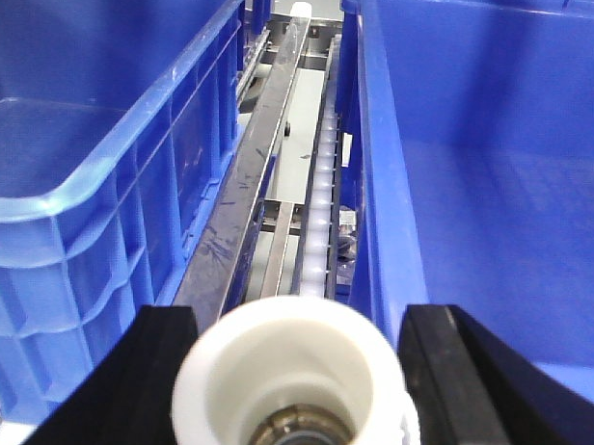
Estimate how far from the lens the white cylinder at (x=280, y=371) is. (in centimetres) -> 10.3 cm
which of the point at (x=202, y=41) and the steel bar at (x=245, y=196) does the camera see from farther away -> The steel bar at (x=245, y=196)
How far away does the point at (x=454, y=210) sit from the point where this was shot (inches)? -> 19.4 in
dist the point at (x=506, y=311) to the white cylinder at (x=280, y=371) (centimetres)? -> 34.2 cm
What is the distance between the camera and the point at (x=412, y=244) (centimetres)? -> 20.8 cm
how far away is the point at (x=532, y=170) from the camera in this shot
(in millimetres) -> 551 mm
